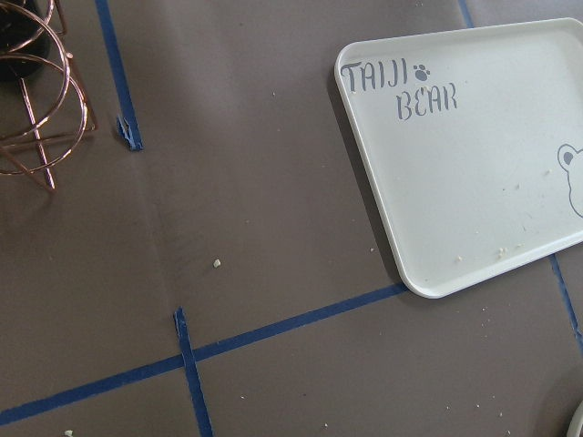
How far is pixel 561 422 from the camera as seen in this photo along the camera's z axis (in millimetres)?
434

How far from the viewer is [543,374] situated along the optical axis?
0.44 meters

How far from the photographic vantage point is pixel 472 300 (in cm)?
42.9

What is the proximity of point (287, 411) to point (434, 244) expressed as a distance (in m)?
0.21

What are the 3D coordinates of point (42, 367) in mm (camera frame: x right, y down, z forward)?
(-183, 107, 309)

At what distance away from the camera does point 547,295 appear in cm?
45.9

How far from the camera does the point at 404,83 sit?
1.484 feet

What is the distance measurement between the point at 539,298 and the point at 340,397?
250 mm

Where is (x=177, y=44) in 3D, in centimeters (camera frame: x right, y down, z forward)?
(-10.5, -16.1, 38.6)

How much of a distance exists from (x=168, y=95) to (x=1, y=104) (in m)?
0.13

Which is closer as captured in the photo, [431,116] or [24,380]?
[24,380]

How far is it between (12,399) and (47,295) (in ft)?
0.25

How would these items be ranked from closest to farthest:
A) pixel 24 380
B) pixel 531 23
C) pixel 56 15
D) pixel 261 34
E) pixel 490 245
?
pixel 24 380, pixel 56 15, pixel 261 34, pixel 490 245, pixel 531 23

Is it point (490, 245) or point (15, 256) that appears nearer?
point (15, 256)

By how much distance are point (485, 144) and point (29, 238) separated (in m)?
0.45

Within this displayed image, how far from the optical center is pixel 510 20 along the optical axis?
1.712 ft

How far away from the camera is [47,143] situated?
0.34m

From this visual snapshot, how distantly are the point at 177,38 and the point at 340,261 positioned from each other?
0.833 ft

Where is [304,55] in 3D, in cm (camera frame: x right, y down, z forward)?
(1.3, -16.6, 42.4)

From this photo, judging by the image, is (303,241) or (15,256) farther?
(303,241)

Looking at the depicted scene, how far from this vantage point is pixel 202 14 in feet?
1.31

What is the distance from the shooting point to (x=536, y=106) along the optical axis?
1.657 feet

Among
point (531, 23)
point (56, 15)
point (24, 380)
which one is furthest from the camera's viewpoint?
point (531, 23)
